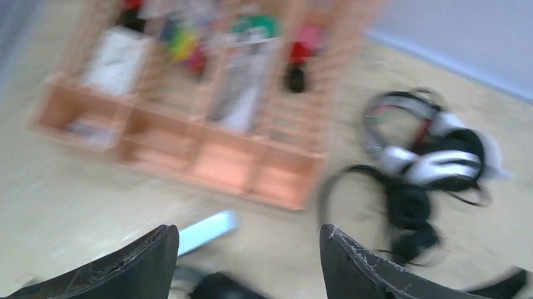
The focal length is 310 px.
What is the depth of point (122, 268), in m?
0.088
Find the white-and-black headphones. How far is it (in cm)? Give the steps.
Location: (445, 163)
Edges: (371, 100), (477, 184)
Span in the image = sqrt((477 - 371)**2 + (184 - 100)**2) = 135 px
Real span ~ 20.6 cm
Distance = focal length * real span / span in the image = 310 * 20.6 / 135 = 47.3 cm
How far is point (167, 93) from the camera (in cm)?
45.5
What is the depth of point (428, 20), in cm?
54.6
